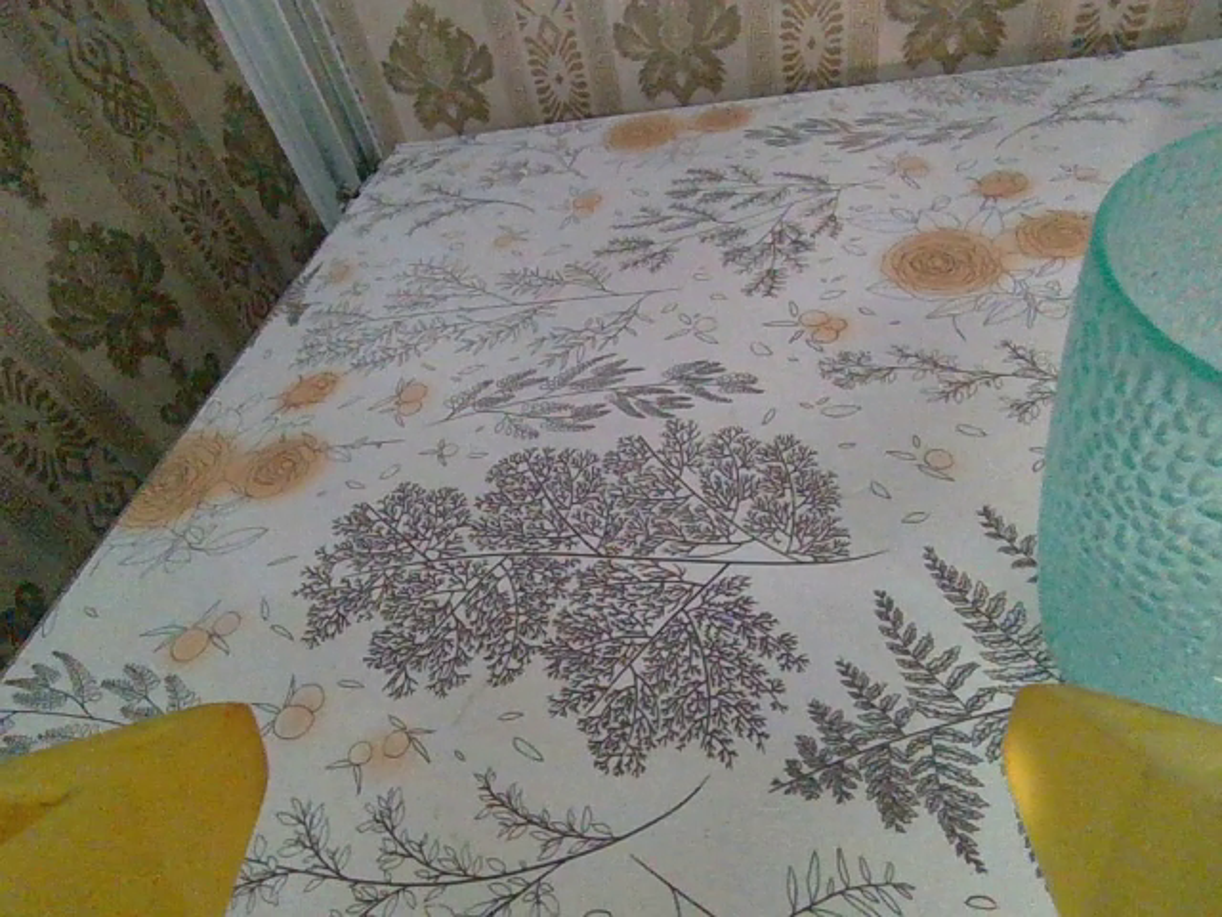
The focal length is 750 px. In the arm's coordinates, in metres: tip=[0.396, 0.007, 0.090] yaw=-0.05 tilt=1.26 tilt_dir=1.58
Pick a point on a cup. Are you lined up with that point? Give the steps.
Cup: pixel (1146, 478)
Spot straight below the gripper: (697, 900)
Gap right in the image: about 0.072 m
Gap up in the image: about 0.027 m
Image right, in the arm's axes = (cos(yaw), sin(yaw)) = (cos(-0.05), sin(-0.05)) = (0.999, -0.050)
Image up, in the arm's axes = (-sin(yaw), cos(yaw)) = (0.050, 0.999)
Move = gap right * image right + gap up * image up = 0.072 * (0.999, -0.050) + 0.027 * (0.050, 0.999) = (0.073, 0.023) m
New position = tip + move = (0.396, 0.007) + (0.073, 0.023) = (0.469, 0.030) m
Distance to move = sqrt(0.073^2 + 0.023^2) = 0.077 m
Lined up (within 0.02 m)? 0.077 >= 0.02, so no
